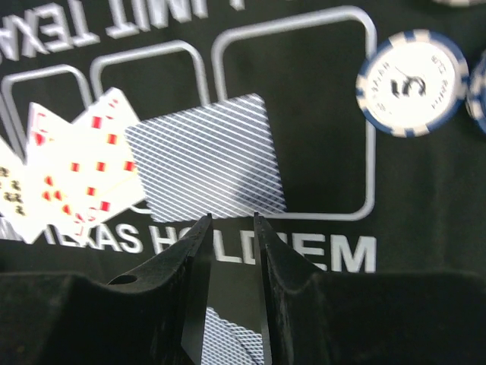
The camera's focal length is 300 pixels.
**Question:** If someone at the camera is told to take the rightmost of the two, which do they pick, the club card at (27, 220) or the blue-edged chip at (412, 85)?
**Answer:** The blue-edged chip.

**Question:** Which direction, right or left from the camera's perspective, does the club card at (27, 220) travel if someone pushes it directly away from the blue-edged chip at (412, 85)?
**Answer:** Left.

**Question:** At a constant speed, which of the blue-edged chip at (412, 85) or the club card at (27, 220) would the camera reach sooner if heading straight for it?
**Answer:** The blue-edged chip.

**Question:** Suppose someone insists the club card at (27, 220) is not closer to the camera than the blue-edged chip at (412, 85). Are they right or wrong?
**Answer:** Right.

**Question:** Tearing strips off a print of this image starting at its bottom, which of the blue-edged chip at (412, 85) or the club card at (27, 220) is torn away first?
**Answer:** The club card.

